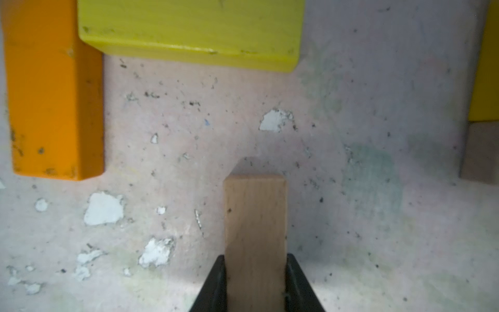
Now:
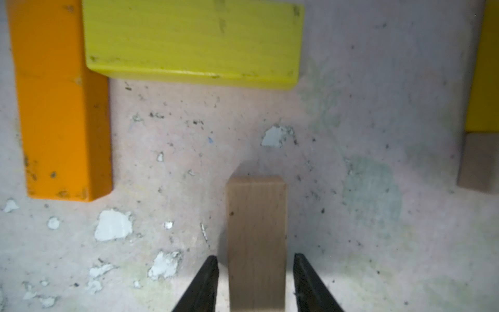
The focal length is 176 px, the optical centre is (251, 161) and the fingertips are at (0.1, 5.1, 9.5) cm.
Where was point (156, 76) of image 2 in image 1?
[152, 52]
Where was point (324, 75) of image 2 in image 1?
[325, 58]
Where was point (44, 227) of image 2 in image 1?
[31, 208]
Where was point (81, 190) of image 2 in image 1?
[70, 169]
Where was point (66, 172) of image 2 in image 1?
[55, 148]
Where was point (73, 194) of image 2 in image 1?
[61, 172]
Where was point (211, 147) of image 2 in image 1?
[208, 130]
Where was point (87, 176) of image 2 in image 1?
[77, 154]
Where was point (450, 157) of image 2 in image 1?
[453, 148]
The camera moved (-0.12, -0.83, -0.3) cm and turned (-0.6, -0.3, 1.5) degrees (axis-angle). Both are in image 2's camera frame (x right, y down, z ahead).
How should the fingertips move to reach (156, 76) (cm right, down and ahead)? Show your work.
Match in image 1: (152, 52)
Lens distortion: small, but non-square pixels can throw off triangulation
Depth by eye ≈ 7.8 cm
Right of the camera ≈ -4.3 cm
Down from the camera ≈ -3.5 cm
Offset = (right, down, depth) - fingertips = (-4.3, -3.5, 7.8) - (0.1, 5.1, 9.5) = (-4.4, -8.6, -1.7) cm
Would the fingertips close on that exact spot? no
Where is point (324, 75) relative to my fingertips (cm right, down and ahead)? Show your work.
Match in image 1: (325, 58)
Lens distortion: small, but non-square pixels can throw off triangulation
Depth by eye ≈ 8.8 cm
Right of the camera ≈ 3.6 cm
Down from the camera ≈ -4.0 cm
Offset = (right, down, depth) - fingertips = (3.6, -4.0, 8.8) - (0.1, 5.1, 9.5) = (3.5, -9.1, -0.7) cm
Would the fingertips close on that exact spot? no
